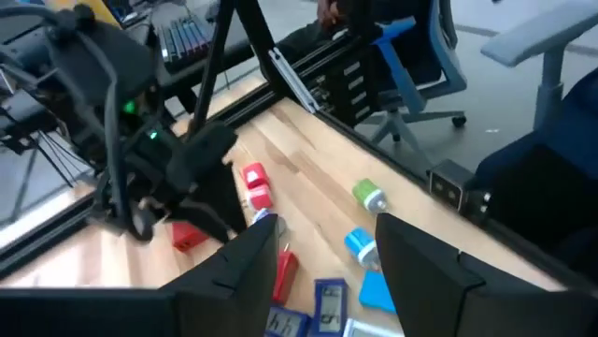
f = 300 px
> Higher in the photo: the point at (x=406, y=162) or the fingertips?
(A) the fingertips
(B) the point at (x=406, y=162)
(B) the point at (x=406, y=162)
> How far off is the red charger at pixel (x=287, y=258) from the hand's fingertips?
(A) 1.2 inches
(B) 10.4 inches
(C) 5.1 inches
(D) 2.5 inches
(B) 10.4 inches
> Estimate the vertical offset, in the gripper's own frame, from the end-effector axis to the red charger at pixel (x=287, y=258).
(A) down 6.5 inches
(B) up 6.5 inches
(A) down 6.5 inches
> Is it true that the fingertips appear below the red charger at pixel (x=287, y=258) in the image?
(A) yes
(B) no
(B) no
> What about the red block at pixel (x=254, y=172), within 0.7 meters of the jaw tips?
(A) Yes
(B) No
(A) Yes
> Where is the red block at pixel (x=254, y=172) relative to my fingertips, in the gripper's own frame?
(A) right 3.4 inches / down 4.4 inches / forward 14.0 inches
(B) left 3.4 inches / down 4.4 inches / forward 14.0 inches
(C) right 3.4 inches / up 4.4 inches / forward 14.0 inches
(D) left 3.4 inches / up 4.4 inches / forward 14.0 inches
(B) left 3.4 inches / down 4.4 inches / forward 14.0 inches
